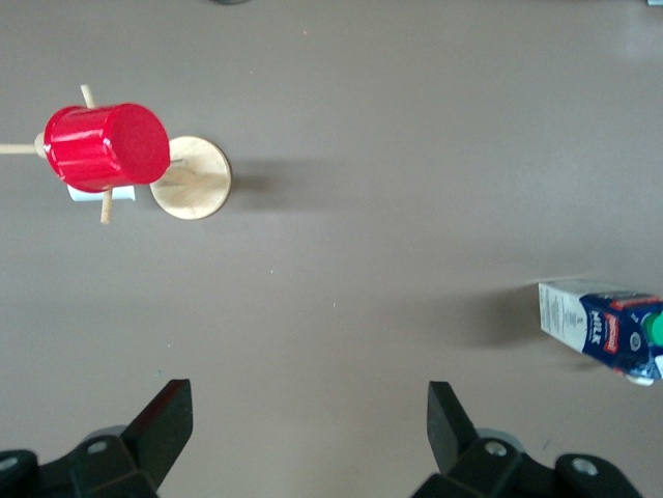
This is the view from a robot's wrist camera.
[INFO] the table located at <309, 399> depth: 63.6 centimeters
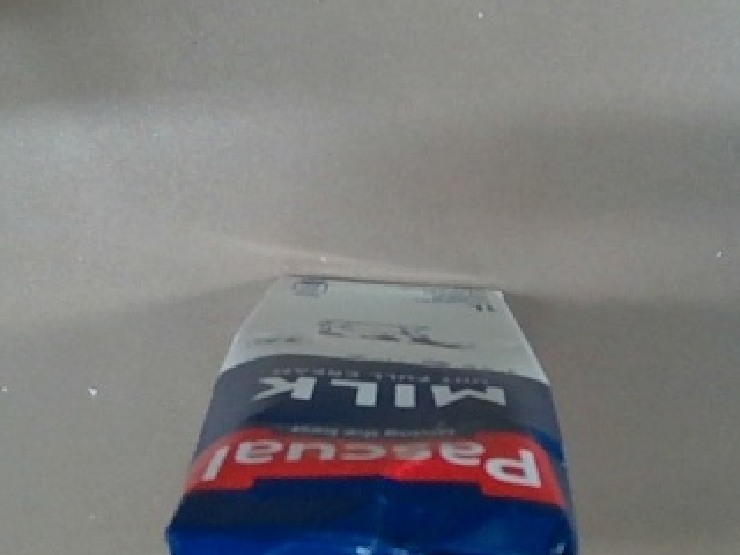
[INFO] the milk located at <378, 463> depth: 12.8 centimeters
